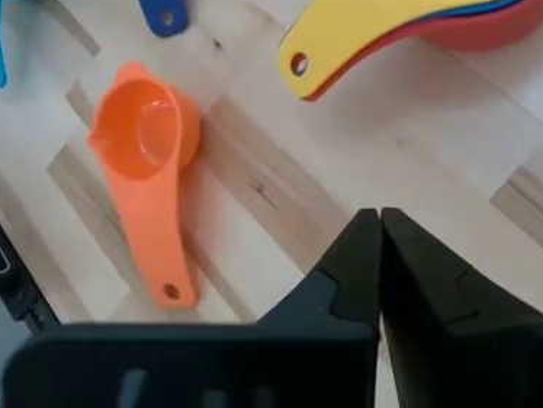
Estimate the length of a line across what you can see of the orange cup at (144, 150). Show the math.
Physical size ~ 11.6 cm
Opposite edges: (142, 277), (146, 69)
Apparent size = sqrt((146 - 142)**2 + (277 - 69)**2) = 208 px
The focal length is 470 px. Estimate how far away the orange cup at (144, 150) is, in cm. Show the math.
Depth = focal length * physical size / apparent size = 470 * 11.6 / 208 = 26.2 cm
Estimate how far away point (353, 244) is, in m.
0.08
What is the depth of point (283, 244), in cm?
25.1
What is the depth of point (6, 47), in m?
0.36
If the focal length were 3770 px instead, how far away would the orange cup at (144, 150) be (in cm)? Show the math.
Depth = focal length * physical size / apparent size = 3770 * 11.6 / 208 = 210.2 cm
